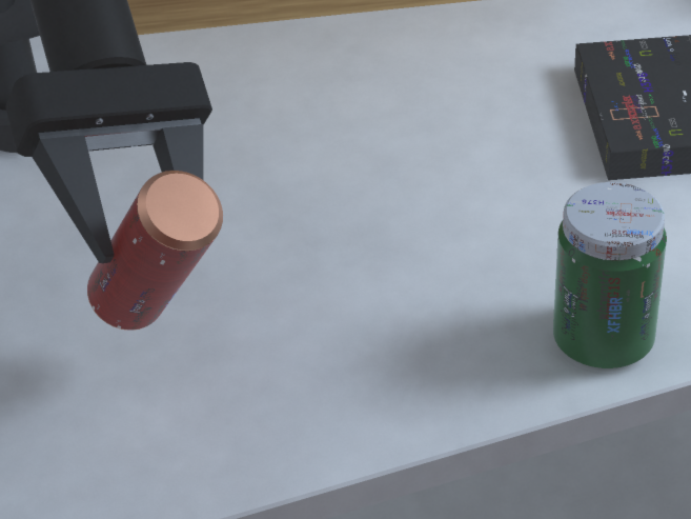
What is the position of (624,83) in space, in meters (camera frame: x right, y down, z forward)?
(0.227, -0.143, 1.210)

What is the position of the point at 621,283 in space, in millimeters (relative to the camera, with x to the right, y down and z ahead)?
(177, 16, 952)

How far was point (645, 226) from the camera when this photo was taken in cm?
94.5

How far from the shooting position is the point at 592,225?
94.9cm

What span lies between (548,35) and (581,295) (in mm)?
416

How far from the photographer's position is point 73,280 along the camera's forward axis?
3.642 ft

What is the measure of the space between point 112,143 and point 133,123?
0.02 m

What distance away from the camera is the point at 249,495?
947mm

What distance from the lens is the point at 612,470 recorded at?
6.302 ft

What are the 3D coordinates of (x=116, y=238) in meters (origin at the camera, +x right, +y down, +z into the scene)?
(-0.142, -0.013, 0.923)

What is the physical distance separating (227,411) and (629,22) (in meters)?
0.56

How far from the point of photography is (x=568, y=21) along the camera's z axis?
1334 millimetres

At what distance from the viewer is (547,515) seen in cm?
187.2

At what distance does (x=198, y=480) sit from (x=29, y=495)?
0.11m

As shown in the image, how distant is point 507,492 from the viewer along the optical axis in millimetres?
1904

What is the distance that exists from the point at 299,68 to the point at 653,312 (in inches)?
17.56

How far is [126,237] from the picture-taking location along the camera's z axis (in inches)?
35.53
